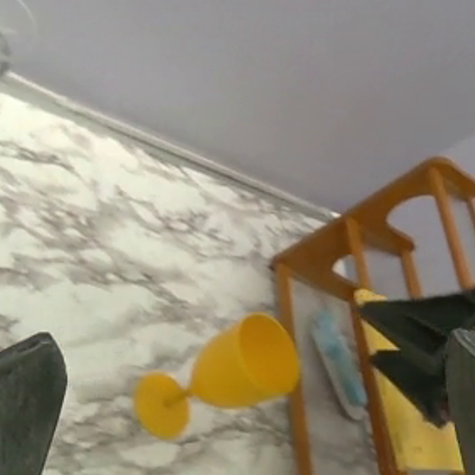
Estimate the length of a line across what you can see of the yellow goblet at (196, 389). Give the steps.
True size: about 18.5 cm
Opposite edges: (139, 419), (292, 342)
Size in the image = sqrt((292 - 139)^2 + (419 - 342)^2) = 171 px
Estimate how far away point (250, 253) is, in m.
0.959
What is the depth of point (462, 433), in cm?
14.0
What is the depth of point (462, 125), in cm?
105.0
